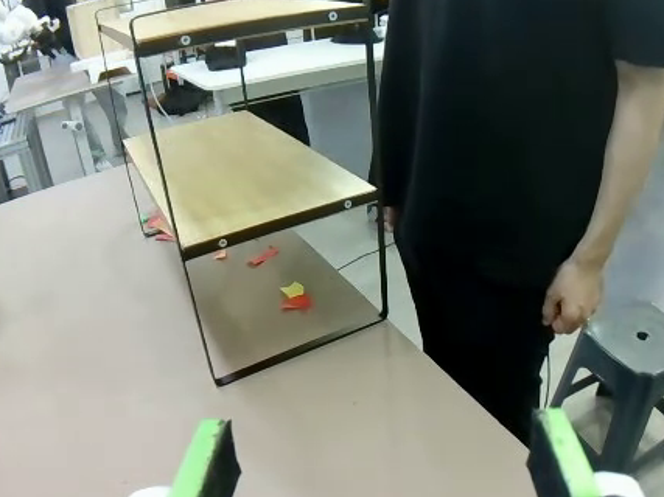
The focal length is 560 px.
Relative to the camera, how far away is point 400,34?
0.703m

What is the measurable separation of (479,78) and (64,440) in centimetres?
57.8

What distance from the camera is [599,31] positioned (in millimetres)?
494

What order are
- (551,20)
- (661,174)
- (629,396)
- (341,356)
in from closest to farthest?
(551,20), (341,356), (629,396), (661,174)

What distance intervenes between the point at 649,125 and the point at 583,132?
7.3 cm

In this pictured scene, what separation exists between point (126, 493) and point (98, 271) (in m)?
0.427

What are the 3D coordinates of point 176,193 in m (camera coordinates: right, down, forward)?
(-0.169, -0.060, 0.592)

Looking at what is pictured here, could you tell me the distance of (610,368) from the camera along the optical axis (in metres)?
1.161

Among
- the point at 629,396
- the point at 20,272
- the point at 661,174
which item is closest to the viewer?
the point at 20,272

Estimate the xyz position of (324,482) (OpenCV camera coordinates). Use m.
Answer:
(-0.008, 0.197, 0.446)

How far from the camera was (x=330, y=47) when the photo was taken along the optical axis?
95.25 inches

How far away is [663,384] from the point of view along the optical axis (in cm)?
109.2

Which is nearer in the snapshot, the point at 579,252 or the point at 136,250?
the point at 579,252

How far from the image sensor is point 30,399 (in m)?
0.555

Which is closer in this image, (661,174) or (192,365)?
(192,365)

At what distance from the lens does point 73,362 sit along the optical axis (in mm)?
611

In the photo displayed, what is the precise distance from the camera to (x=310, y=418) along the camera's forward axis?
51.2 cm

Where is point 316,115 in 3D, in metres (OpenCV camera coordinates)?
(-0.120, -0.995, 4.126)

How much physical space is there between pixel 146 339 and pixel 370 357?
10.57 inches

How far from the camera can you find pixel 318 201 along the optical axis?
1.772ft

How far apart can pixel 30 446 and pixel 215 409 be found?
0.670 feet

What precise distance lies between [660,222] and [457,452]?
242.2cm

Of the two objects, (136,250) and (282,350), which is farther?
(136,250)
